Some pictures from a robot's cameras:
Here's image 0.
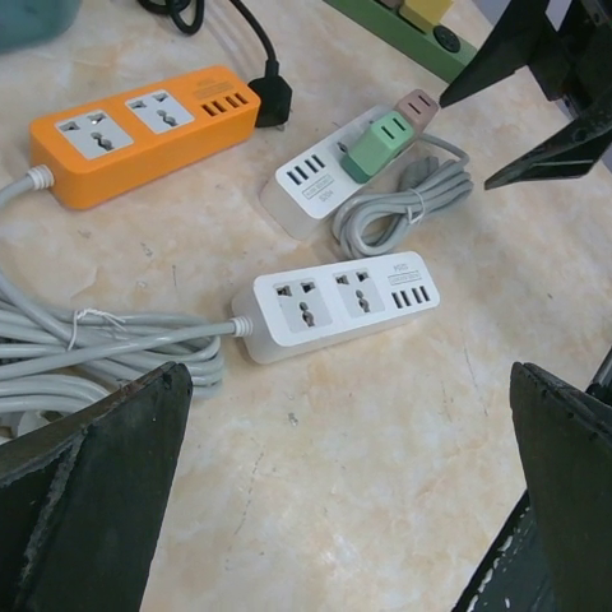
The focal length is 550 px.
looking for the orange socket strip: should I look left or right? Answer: left
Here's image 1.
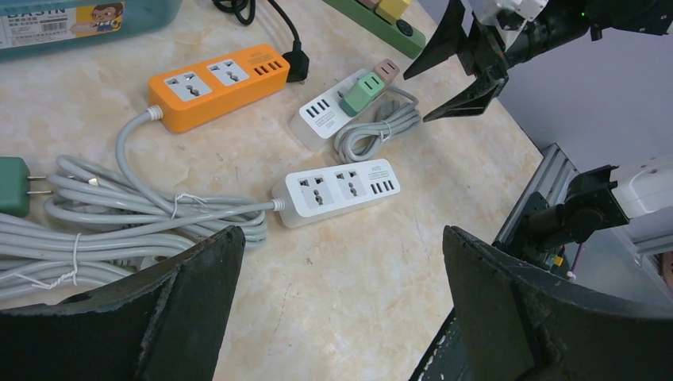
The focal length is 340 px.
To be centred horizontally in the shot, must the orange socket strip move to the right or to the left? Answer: right
